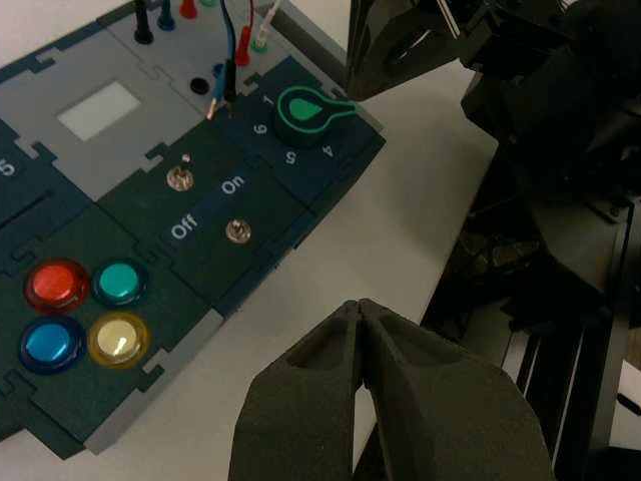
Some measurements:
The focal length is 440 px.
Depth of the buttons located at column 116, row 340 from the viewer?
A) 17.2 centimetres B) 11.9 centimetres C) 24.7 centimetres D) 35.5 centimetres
C) 24.7 centimetres
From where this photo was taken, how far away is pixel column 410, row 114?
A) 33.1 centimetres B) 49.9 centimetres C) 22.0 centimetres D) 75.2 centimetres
B) 49.9 centimetres
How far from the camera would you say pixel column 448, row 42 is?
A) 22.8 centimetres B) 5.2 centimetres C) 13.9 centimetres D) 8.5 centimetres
A) 22.8 centimetres
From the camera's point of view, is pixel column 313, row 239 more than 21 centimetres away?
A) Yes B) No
A) Yes
